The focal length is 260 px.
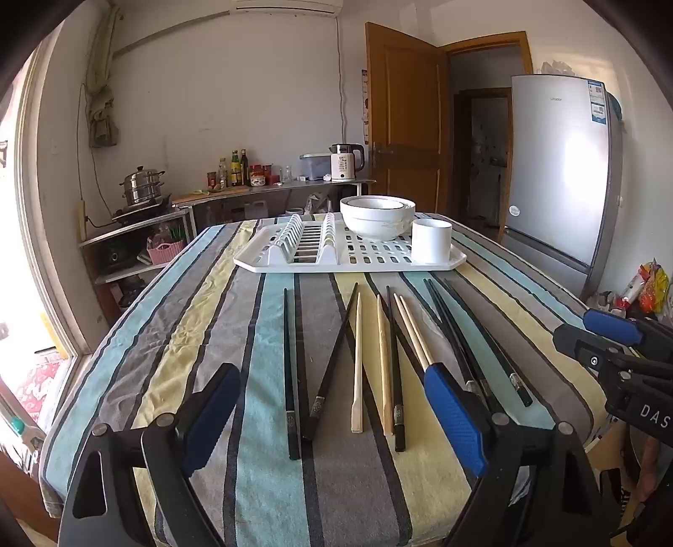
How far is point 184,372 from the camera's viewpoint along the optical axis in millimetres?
213

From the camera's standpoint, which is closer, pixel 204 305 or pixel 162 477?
pixel 162 477

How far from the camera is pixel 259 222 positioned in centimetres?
68.3

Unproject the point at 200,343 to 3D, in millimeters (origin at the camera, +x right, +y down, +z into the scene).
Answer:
(-144, 53, 251)

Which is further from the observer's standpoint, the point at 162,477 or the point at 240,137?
the point at 240,137

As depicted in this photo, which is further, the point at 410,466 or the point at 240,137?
the point at 240,137

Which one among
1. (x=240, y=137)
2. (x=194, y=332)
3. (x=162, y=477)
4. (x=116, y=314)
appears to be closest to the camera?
(x=162, y=477)

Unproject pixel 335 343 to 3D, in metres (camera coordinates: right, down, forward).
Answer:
(0.002, 0.048, 0.250)

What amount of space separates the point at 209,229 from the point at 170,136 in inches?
50.32

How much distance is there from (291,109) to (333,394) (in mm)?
1924

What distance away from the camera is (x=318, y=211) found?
1785 mm

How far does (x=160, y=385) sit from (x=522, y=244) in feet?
4.204

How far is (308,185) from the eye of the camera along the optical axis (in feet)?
4.606

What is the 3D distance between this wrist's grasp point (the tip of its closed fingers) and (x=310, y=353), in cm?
11.5

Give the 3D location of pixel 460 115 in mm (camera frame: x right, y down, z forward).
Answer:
(1660, -2347, 2490)

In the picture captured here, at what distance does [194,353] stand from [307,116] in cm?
188.5

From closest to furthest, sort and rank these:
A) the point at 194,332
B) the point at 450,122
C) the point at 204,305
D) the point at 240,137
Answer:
the point at 194,332
the point at 204,305
the point at 240,137
the point at 450,122

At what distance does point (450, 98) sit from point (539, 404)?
227.6cm

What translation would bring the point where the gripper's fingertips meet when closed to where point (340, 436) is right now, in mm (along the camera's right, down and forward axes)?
(5, 65, 32)

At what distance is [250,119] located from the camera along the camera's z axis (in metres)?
1.418

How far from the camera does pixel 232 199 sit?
153.9cm

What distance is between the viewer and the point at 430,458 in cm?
14.1

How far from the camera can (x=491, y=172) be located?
315.0 centimetres

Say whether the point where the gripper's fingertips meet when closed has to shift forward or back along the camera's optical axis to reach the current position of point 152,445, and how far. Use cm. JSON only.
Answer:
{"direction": "back", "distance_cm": 7.9}

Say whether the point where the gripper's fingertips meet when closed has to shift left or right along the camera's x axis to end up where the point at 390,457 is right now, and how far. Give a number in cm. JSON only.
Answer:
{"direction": "right", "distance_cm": 3.8}

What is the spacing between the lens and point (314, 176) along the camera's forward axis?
1600 mm

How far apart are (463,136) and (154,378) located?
149.21 inches
